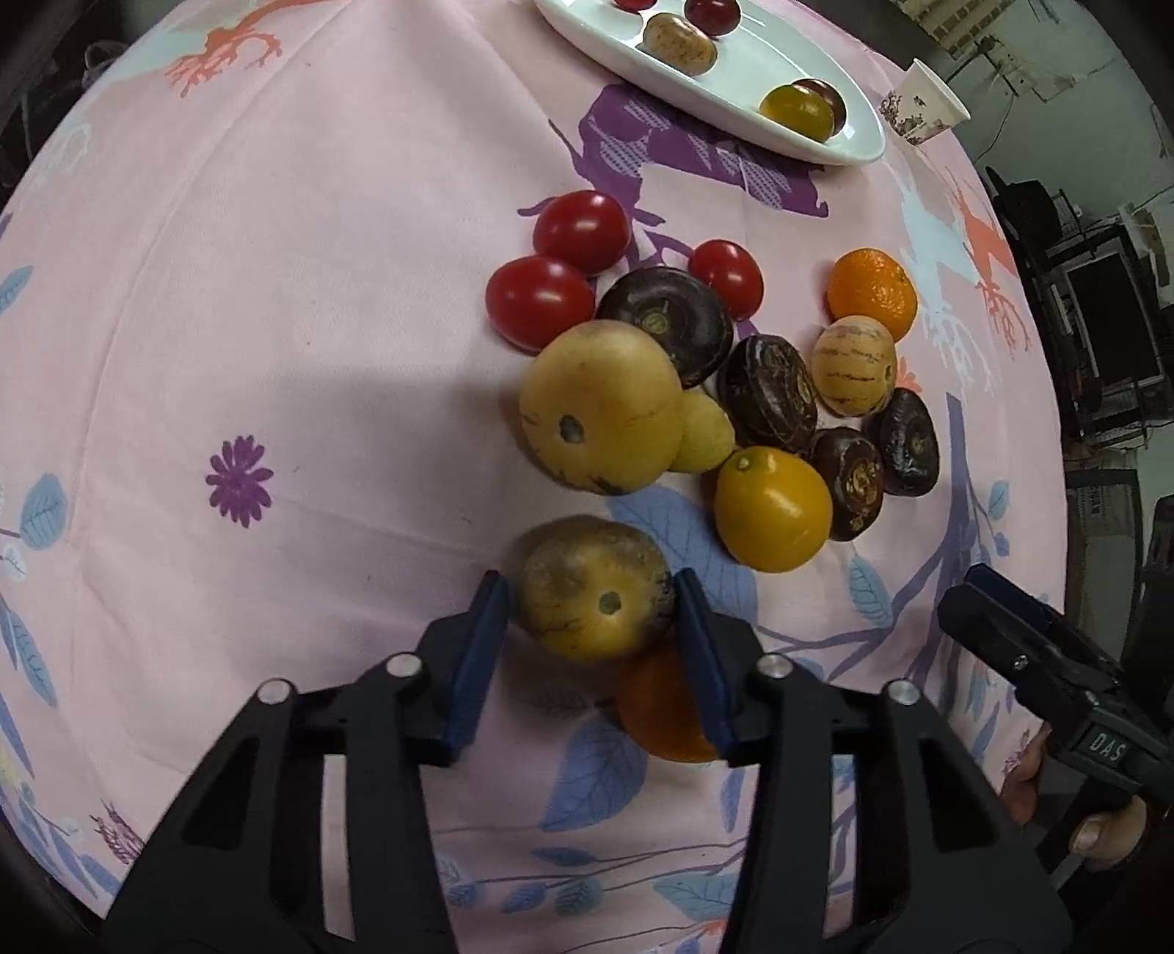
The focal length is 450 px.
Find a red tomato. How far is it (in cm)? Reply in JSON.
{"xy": [536, 296], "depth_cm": 11.8}
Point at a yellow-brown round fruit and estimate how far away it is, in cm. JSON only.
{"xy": [601, 392], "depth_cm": 10.2}
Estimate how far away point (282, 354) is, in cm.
11.5
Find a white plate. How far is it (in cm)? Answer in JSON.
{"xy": [706, 94], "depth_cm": 14.1}
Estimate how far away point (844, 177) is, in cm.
21.3
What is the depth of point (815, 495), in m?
0.124
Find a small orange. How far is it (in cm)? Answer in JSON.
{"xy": [870, 282], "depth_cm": 15.6}
